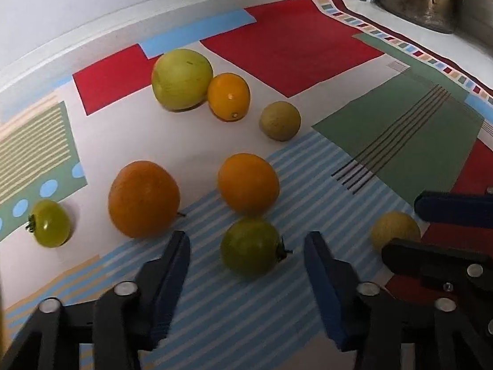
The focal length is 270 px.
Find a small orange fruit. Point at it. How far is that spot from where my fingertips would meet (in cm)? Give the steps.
Where the fingertips would meet: at (246, 239), depth: about 13.1 cm
Small orange fruit: at (248, 183), depth: about 13.7 cm
Forward = object depth - fingertip depth = 13.7 - 13.1 = 0.6 cm
Right of the fingertips: about 0.1 cm
Down from the fingertips: about -2.7 cm
Total distance = sqrt(forward^2 + right^2 + down^2) = sqrt(0.6^2 + 0.1^2 + (-2.7)^2) = 2.8 cm
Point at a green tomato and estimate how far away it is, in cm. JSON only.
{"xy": [49, 223], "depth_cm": 12.6}
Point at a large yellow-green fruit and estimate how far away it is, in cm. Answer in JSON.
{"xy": [182, 74], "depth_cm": 18.7}
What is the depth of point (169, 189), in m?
0.134
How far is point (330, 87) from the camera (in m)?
0.237
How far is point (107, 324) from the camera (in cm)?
5.8
